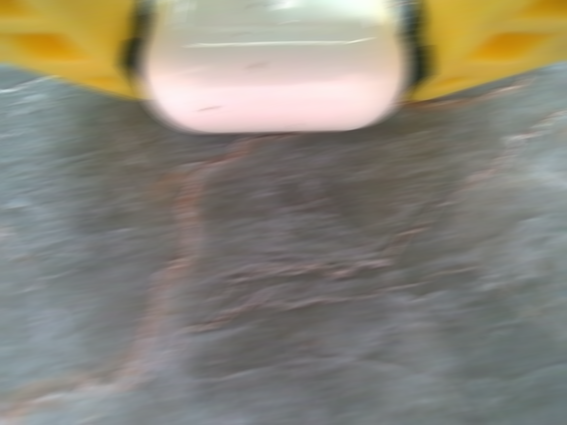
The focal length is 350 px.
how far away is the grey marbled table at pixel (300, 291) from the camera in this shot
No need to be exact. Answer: 7 centimeters
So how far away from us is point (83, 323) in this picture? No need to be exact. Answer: 7 centimeters
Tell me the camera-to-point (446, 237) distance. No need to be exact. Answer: 8 centimeters
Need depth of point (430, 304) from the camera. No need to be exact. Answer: 7 centimeters
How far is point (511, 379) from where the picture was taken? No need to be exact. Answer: 6 centimeters
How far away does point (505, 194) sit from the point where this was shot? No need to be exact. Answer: 8 centimeters
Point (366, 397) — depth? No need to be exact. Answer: 6 centimeters
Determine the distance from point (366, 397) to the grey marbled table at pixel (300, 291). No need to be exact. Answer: 2 centimeters
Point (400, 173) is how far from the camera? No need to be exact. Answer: 8 centimeters
